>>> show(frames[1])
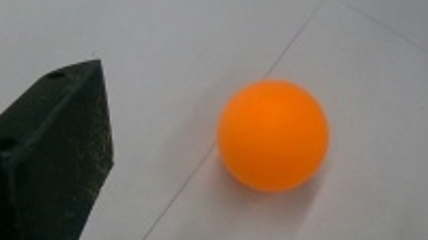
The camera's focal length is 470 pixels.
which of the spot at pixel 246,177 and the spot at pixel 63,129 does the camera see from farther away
The spot at pixel 246,177 is further.
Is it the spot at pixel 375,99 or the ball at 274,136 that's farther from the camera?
That's the spot at pixel 375,99.
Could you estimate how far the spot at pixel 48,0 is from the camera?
Close to 21 cm.
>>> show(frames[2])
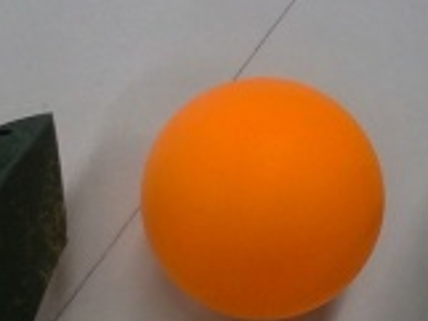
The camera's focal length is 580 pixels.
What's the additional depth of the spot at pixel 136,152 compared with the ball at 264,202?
4 cm farther.
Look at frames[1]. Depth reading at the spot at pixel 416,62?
Estimated at 22 cm.
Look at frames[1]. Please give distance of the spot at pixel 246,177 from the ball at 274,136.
My estimate is 2 cm.
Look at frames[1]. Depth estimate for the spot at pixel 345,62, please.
Estimated at 22 cm.
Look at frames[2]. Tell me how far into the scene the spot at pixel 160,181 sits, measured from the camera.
The camera is 9 cm from the spot at pixel 160,181.
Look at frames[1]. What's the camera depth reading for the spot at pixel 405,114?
Somewhere near 21 cm.
